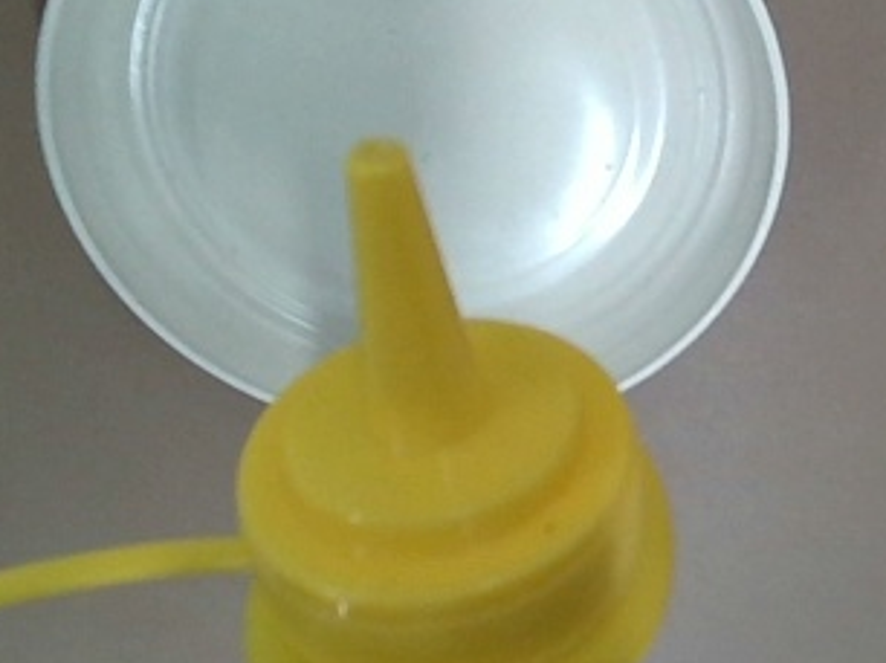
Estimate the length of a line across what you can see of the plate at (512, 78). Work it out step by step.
True size ≈ 19.6 cm
Opposite edges: (38, 97), (781, 68)
Size in the image = √((781 − 38)² + (97 − 68)²) = 744 px
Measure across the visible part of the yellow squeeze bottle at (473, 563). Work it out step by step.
True size ≈ 4.3 cm
Opposite edges: (242, 480), (656, 630)
Size in the image = √((656 − 242)² + (630 − 480)²) = 440 px
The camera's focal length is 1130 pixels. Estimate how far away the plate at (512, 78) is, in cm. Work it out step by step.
Distance = focal length × true size ÷ size in the image = 1130 × 19.6 ÷ 744 = 29.8 cm
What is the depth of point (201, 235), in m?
0.33
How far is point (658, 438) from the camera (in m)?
0.39
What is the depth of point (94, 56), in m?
0.29
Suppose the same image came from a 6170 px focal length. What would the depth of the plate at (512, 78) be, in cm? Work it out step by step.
Distance = focal length × true size ÷ size in the image = 6170 × 19.6 ÷ 744 = 162.5 cm
